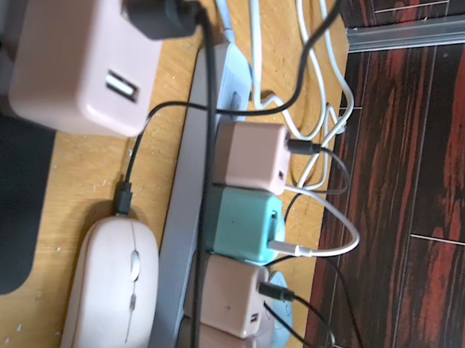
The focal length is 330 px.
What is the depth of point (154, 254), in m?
0.200
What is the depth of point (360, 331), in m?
0.624
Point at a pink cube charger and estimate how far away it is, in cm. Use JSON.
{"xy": [87, 60], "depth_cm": 8.4}
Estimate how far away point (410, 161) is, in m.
0.607
